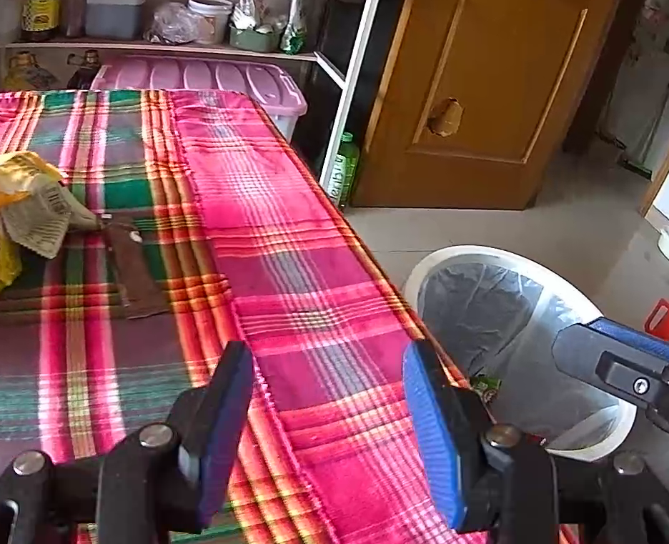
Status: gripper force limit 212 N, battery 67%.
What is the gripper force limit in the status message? 212 N
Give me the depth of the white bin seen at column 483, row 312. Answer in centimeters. 46.4
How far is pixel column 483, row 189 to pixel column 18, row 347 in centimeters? 148.2
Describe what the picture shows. Black and blue gripper fingers are in front of a table covered with a bright plaid cloth and a few wrappers, with a lined waste bin beside it and a shelf and wooden door behind.
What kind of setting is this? It is an indoor room with a tiled floor, a wooden door and a storage shelf.
